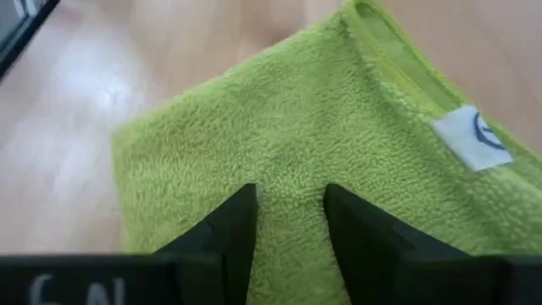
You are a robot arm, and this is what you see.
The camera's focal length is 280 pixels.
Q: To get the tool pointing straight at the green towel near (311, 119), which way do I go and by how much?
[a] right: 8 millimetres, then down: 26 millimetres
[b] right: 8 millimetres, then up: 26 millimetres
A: [b] right: 8 millimetres, then up: 26 millimetres
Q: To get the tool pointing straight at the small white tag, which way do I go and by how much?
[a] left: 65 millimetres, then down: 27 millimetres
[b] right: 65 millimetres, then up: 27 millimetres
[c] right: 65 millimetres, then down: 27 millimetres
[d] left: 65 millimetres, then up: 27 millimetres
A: [b] right: 65 millimetres, then up: 27 millimetres
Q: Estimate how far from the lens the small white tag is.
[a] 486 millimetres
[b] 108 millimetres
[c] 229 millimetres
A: [b] 108 millimetres
